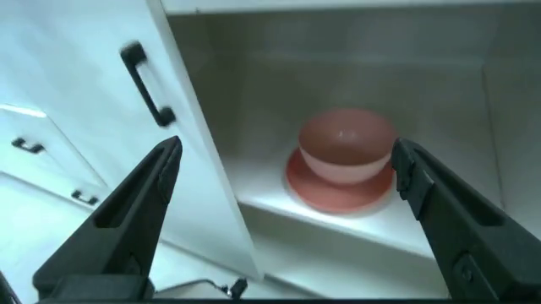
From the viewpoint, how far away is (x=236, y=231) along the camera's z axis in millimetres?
517

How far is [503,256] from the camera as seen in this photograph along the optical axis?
63 mm

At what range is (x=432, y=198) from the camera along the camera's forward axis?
3.56 inches

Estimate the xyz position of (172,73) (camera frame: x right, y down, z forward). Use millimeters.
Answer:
(-102, -84, 290)

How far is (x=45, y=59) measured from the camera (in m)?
0.397

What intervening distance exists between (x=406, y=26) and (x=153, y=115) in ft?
1.725

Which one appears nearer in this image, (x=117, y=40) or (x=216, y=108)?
(x=117, y=40)

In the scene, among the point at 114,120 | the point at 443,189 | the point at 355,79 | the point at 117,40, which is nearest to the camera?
the point at 443,189

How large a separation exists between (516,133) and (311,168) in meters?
0.266

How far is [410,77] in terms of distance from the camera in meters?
0.561

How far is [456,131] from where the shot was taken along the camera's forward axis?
0.444 meters

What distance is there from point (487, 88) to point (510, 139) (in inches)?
7.00

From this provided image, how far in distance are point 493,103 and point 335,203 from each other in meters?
0.327

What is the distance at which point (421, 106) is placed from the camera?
49.8 centimetres

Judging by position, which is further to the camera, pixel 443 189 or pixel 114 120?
pixel 114 120

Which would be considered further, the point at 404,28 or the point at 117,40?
the point at 404,28

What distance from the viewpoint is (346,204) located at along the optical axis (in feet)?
1.234

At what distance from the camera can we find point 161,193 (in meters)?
0.099

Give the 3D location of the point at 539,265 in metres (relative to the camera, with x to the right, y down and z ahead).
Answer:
(0.060, 0.025, 0.061)

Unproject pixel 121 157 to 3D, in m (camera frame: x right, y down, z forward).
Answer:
(-0.285, 0.009, 0.530)

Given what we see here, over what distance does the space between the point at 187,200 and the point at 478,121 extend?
524mm

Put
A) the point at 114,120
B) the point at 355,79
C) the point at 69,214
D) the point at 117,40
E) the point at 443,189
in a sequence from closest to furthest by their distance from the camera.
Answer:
the point at 443,189 < the point at 117,40 < the point at 114,120 < the point at 355,79 < the point at 69,214

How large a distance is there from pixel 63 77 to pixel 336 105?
46.6cm
